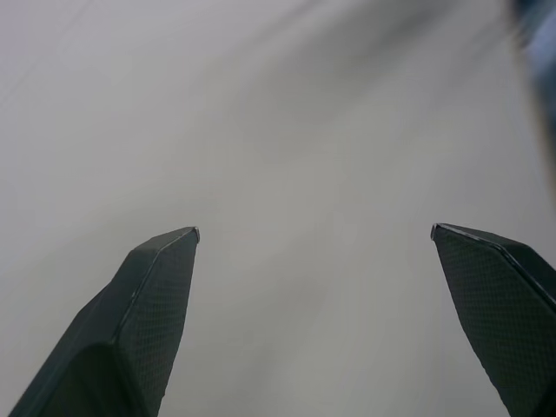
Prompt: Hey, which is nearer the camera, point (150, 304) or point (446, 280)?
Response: Point (150, 304)

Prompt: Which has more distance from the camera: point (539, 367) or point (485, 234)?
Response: Point (485, 234)

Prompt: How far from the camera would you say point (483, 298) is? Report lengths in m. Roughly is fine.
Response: 0.08 meters

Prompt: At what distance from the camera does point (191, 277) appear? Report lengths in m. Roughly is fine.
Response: 0.10 meters

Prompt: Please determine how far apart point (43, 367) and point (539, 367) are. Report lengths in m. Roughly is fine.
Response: 0.09 meters

